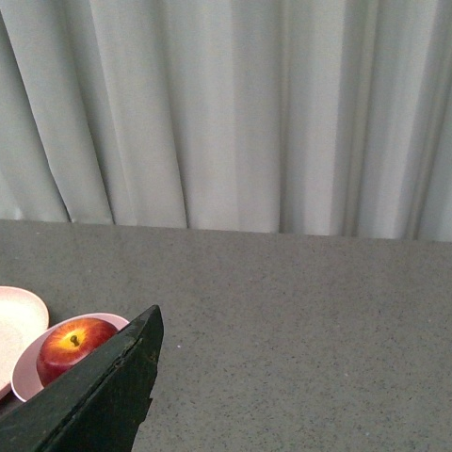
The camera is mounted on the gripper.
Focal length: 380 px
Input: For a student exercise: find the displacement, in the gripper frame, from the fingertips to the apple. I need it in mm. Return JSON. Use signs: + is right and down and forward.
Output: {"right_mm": -198, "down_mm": 193, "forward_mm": 178}
